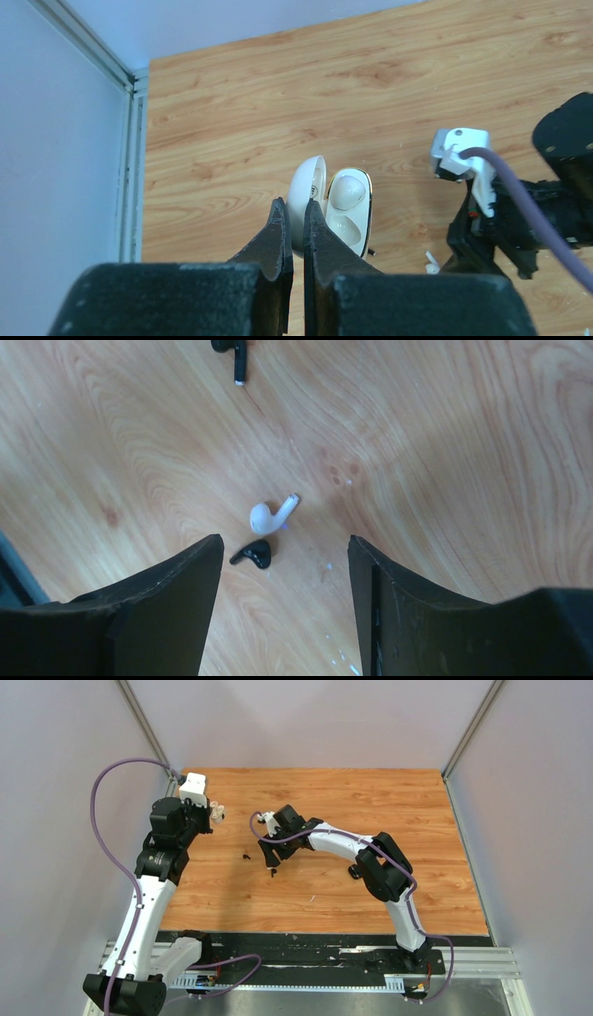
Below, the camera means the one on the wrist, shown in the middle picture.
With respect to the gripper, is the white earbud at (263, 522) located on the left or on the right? Left
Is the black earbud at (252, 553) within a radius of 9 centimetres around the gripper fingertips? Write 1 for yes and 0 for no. 1
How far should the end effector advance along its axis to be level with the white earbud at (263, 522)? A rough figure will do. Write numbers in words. Two centimetres
